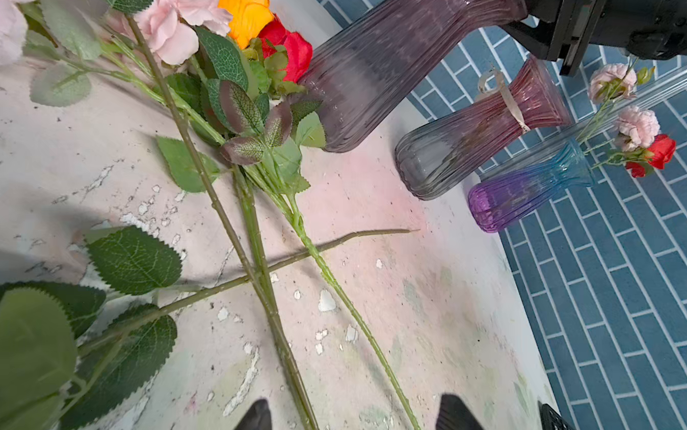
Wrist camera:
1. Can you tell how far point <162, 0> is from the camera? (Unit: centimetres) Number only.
21.0
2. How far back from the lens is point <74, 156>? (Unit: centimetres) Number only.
18.8
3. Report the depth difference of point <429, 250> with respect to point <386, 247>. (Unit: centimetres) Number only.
8.9
